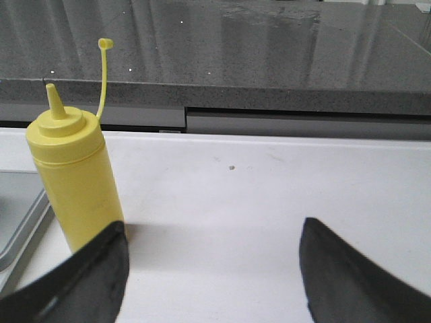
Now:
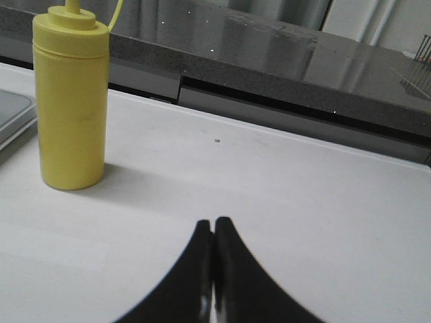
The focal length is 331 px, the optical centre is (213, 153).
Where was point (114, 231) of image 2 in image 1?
[147, 304]
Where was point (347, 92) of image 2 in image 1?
[357, 89]
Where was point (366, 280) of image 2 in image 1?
hidden
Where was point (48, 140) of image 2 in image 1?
[69, 231]
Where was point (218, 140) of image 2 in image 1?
[232, 167]
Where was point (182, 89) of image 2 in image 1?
[188, 117]
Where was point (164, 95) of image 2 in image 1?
[172, 126]
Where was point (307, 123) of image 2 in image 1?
[321, 125]
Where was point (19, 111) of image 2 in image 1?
[39, 192]
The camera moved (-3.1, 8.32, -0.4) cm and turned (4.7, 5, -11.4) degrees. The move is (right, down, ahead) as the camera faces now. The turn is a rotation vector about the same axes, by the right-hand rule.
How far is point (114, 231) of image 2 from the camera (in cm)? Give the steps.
In image 1: (147, 304)
Lens distortion: small
With the camera's turn undone = (147, 304) rotated by (-4.7, -5, 11.4) degrees = (79, 322)
Disparity in y = 322 - 231 = 91 px
Pixels from centre = 322 - 153 = 169 px
Depth = (focal length * move down - pixels from centre * move ahead) / disparity = (331 * 8.32 - 169 * (-0.4)) / 91 = (2753.92 - (-67.6)) / 91 = 2821.52 / 91 = 31.0 cm
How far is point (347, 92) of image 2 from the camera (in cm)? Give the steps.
In image 1: (357, 89)
Lens distortion: small
With the camera's turn undone = (357, 89) rotated by (-4.7, -5, 11.4) degrees = (330, 144)
Disparity in y = 144 - 92 = 52 px
Pixels from centre = 144 - 153 = -9 px
Depth = (focal length * move down - pixels from centre * move ahead) / disparity = (331 * 8.32 - (-9) * (-0.4)) / 52 = (2753.92 - 3.6) / 52 = 2750.32 / 52 = 52.9 cm
